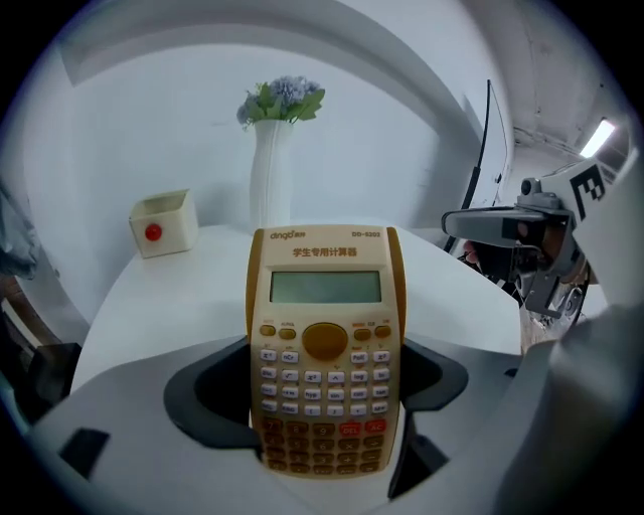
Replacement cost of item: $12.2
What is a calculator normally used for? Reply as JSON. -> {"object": "calculator", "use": "doing mathematical calculations"}
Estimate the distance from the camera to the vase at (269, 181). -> 272 mm.
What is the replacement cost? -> The replacement cost is $12.2.
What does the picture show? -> A gripper holds a calculator in front of a white table with a vase of flowers and a small cream box with a red dot.
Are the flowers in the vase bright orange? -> No, the flowers are a bluish-purple colour.
